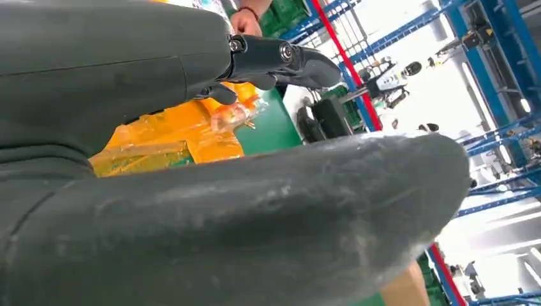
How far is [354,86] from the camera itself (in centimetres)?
237.3

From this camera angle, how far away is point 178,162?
0.363m

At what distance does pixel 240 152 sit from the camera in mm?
481
